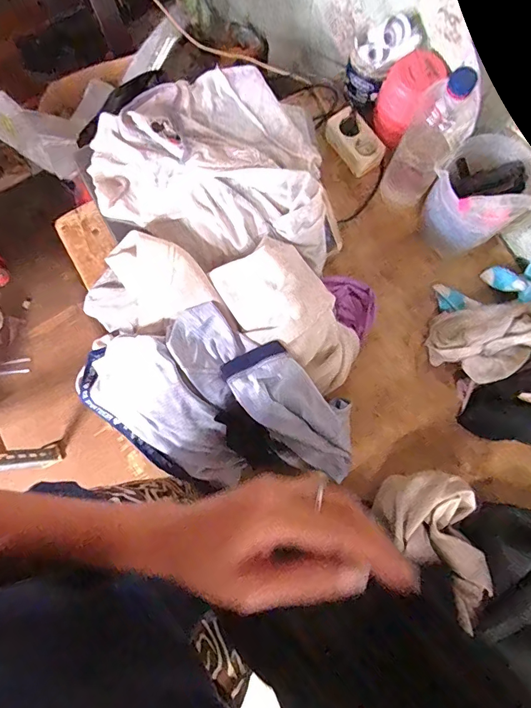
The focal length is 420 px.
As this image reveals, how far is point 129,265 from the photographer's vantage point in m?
0.600

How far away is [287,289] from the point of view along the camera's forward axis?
55.1 centimetres

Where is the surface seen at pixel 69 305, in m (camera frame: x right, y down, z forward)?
(-0.624, -0.153, 1.339)

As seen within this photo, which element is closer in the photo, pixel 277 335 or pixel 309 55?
pixel 277 335

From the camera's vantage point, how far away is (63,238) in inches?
28.84

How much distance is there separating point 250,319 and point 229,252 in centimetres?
12.1

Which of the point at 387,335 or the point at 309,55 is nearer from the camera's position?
the point at 387,335

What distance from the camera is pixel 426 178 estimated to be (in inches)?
26.26

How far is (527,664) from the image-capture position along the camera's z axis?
0.549 meters

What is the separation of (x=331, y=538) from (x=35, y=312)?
136.9 centimetres

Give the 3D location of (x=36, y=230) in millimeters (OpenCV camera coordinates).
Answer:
(-809, -436, 1488)

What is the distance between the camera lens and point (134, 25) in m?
1.372

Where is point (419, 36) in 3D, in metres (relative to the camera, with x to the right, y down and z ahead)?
(0.237, -0.487, 0.646)

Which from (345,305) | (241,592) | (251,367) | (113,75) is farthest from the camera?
(113,75)

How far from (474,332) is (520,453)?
20.9 cm

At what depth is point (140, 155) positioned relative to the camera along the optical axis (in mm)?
607

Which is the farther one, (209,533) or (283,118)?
(283,118)

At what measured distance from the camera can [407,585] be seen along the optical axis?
8.39 inches

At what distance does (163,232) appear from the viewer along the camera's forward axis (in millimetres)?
622

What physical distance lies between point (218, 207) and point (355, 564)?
0.506 m

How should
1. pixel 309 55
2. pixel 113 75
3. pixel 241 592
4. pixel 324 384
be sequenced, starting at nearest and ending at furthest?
pixel 241 592 < pixel 324 384 < pixel 309 55 < pixel 113 75

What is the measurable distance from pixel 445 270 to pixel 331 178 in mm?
261

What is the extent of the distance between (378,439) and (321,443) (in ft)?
0.417
